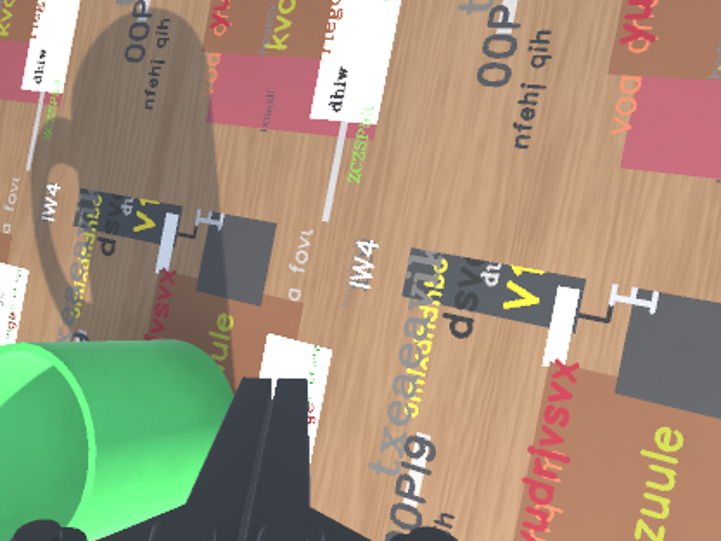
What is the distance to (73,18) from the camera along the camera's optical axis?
0.354 m

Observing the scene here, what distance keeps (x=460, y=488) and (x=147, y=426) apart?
111 millimetres

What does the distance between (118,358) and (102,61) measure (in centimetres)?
16.1

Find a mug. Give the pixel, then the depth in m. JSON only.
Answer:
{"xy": [44, 439], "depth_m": 0.291}

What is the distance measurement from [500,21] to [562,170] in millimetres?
60

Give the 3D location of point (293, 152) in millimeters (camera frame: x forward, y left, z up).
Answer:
(294, 28, 48)

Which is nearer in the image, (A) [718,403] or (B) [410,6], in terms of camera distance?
(A) [718,403]

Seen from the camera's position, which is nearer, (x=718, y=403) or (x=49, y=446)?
(x=718, y=403)

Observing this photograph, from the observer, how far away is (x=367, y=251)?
27.6 cm

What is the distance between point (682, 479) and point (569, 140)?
11.5cm

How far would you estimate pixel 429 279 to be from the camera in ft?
0.869

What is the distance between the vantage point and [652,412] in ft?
0.754

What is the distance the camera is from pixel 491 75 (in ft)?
0.855

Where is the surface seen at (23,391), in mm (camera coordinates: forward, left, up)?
(278, 131, -47)

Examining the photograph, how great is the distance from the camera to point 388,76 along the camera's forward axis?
0.912 feet

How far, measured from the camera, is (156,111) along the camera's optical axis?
327mm

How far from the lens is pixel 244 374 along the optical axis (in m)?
0.296
